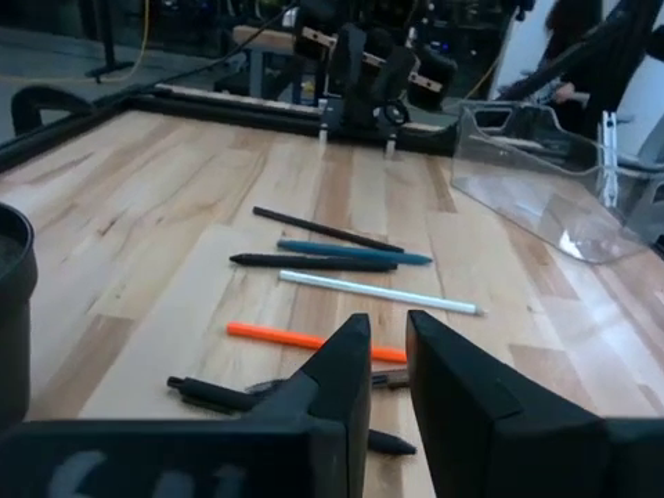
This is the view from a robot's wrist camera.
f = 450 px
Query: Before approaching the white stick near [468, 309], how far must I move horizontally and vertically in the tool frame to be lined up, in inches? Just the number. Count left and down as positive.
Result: -3.6, +4.5
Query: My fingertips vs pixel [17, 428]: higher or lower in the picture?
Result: higher
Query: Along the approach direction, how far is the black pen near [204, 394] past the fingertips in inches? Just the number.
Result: 4.5
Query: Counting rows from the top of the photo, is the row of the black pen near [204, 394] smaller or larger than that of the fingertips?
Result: larger
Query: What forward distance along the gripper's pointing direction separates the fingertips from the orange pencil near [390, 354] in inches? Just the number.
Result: 6.6
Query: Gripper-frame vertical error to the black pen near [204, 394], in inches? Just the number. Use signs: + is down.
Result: +4.2
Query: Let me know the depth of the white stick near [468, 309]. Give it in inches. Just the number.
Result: 14.5
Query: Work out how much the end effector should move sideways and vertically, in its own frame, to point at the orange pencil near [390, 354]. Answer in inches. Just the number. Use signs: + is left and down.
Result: -0.8, +4.5
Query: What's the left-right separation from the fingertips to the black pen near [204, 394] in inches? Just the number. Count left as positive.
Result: +3.6
